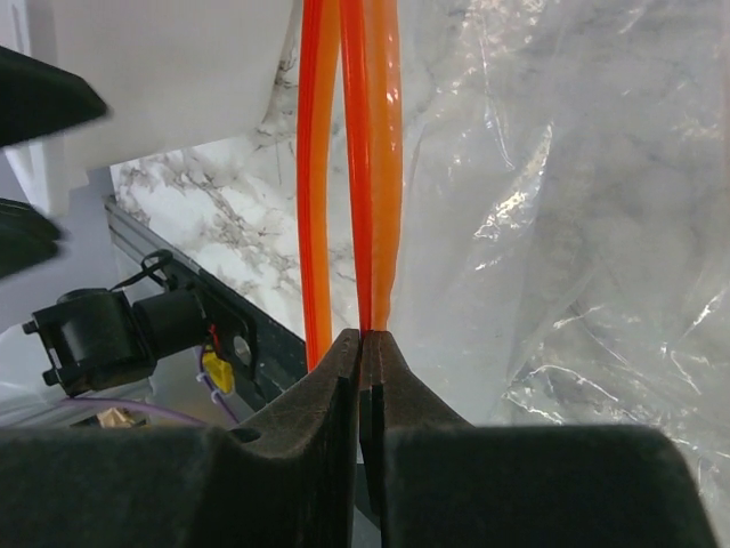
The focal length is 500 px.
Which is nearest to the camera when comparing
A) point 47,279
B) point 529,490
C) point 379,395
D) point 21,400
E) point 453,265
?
point 529,490

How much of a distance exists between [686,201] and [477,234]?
93mm

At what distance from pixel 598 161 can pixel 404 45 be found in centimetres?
11.2

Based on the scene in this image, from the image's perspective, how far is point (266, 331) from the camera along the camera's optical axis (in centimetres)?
44.7

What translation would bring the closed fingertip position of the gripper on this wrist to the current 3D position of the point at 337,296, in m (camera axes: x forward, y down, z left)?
(0.194, -0.004, 0.019)

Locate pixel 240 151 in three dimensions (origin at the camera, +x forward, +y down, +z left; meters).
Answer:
(0.389, -0.095, 0.096)

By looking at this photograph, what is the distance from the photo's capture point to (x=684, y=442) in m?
0.189

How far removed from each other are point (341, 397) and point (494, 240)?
0.156m

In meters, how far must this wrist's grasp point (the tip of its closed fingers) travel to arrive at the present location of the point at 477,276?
0.114

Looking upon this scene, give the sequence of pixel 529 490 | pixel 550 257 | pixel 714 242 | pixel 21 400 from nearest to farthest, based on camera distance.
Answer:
pixel 529 490 → pixel 714 242 → pixel 550 257 → pixel 21 400

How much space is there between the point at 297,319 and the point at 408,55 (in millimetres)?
224

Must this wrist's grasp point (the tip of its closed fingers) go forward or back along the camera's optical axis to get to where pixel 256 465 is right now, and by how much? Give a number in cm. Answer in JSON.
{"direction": "back", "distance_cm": 10.6}

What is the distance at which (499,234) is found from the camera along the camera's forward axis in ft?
0.753

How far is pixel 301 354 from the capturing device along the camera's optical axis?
1.345 ft

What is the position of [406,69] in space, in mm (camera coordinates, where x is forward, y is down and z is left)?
(243, -101, -21)

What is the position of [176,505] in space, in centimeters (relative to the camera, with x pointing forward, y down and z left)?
(3.1, 1.4, 1.2)

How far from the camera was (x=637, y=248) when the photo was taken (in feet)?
0.601

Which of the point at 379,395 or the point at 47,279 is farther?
the point at 47,279

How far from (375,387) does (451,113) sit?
0.557ft

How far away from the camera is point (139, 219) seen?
62.7 centimetres

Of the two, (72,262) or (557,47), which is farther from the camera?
(72,262)

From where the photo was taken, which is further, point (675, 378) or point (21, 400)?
point (21, 400)

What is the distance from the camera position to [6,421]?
1.284 feet

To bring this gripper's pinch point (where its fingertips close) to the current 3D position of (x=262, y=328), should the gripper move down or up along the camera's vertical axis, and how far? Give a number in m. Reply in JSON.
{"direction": "down", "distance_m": 0.029}

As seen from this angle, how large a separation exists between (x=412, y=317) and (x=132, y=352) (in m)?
0.284

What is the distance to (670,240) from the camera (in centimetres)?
17.3

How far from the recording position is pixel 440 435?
33 mm
